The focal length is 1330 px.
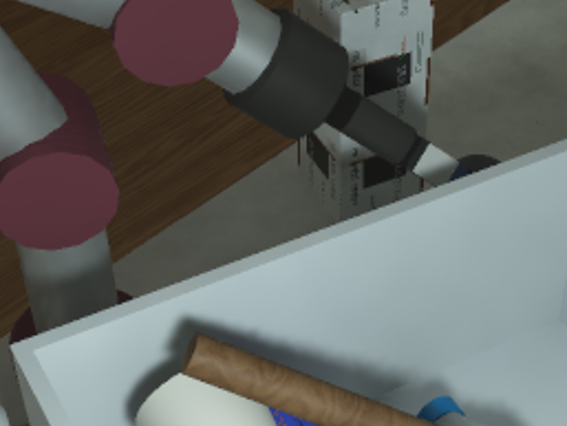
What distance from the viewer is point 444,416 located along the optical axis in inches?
33.39

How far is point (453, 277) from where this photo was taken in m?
0.884

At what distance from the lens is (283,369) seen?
2.440 ft

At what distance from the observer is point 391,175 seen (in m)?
1.050

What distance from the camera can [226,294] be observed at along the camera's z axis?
78.9 centimetres
